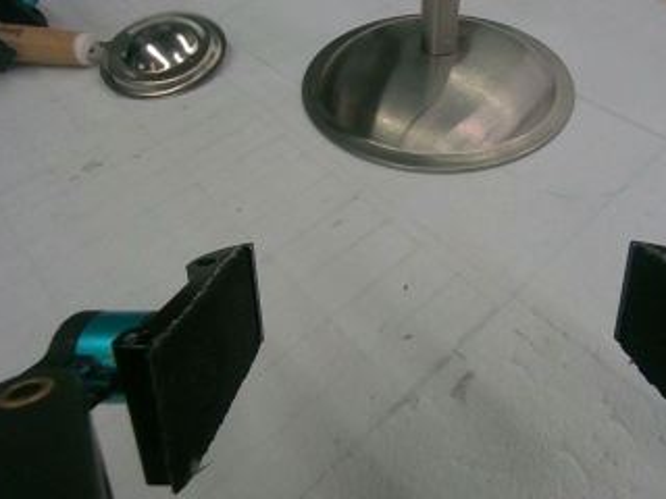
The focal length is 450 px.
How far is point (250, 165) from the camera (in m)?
0.212
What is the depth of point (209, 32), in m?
0.276
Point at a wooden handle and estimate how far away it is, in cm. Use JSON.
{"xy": [46, 46], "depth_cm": 26.2}
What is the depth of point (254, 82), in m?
0.255
